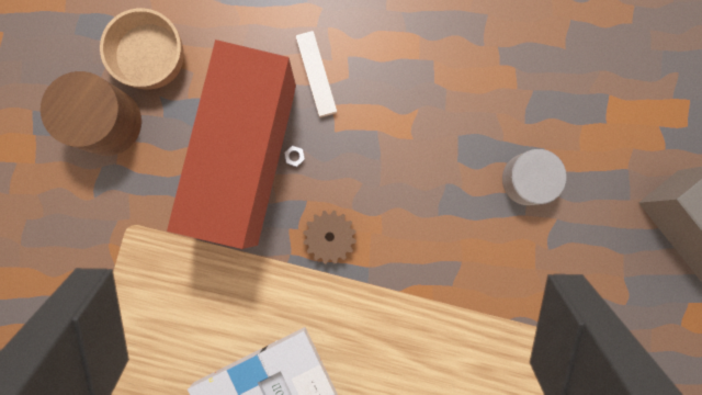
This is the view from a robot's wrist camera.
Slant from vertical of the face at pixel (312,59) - 90 deg
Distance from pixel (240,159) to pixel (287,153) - 6.7cm
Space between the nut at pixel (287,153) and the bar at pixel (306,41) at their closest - 2.7cm
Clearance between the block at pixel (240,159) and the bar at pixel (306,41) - 1.0cm
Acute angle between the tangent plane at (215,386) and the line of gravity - 90 deg
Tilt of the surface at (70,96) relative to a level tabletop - 0 deg
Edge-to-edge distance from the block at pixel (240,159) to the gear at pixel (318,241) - 3.0cm
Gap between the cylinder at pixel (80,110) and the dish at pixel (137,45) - 0.5cm
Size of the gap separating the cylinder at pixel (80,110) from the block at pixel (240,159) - 5.6cm
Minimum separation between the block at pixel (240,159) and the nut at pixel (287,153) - 0.4cm
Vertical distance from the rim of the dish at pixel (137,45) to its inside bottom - 1.7cm
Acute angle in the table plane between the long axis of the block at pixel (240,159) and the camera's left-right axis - 77 deg
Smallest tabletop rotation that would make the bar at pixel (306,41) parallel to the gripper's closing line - 73 deg
